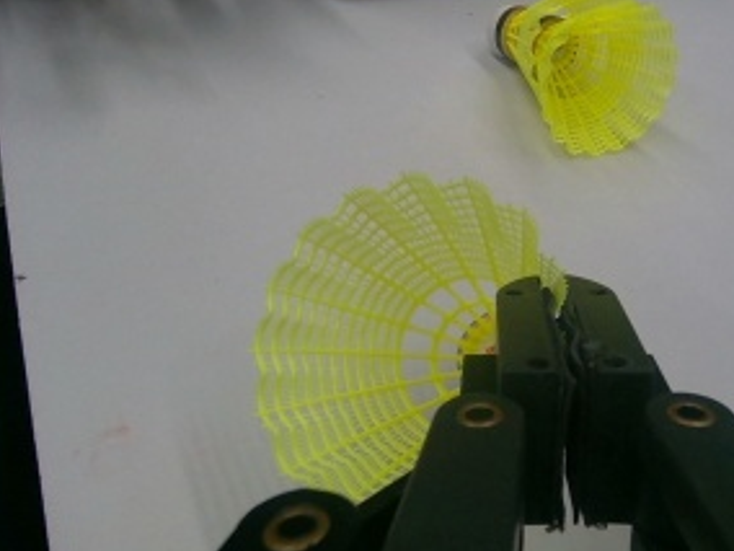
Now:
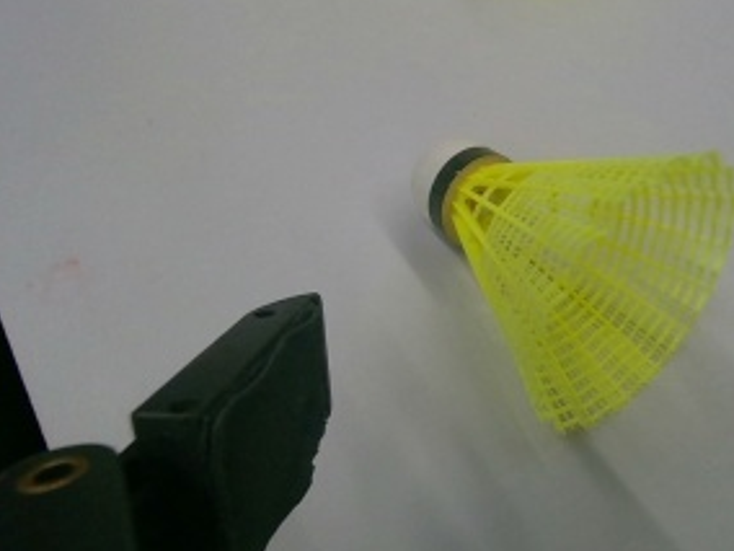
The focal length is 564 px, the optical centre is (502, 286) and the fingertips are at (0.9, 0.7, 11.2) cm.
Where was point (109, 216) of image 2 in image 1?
[167, 379]
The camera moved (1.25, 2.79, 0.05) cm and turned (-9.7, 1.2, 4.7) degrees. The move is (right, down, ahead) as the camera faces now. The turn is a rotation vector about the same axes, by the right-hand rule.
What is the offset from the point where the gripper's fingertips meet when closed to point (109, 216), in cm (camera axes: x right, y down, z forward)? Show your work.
Same point in image 1: (167, 379)
Lens distortion: small
Corrected for the turn = (167, 379) rotated by (9.7, -1.2, -4.7) degrees = (162, 311)
Shift in y = 311 - 216 = 95 px
Pixels from centre = 311 - 286 = 25 px
Depth = (focal length * move down - pixels from centre * move ahead) / shift = (564 * 2.79 - 25 * 0.05) / 95 = (1573.56 - 1.25) / 95 = 1572.31 / 95 = 16.6 cm
Right of the camera = (x - centre x) * depth / focal length = (109 - 502) * 16.6 / 564 = -11.6 cm
Down from the camera = (y - centre y) * depth / focal length = (216 - 286) * 16.6 / 564 = -2.1 cm
Offset = (right, down, depth) - fingertips = (-11.6, -2.1, 16.6) - (0.9, 0.7, 11.2) = (-12.5, -2.8, 5.4) cm
Would closing now pinch that exact spot? no
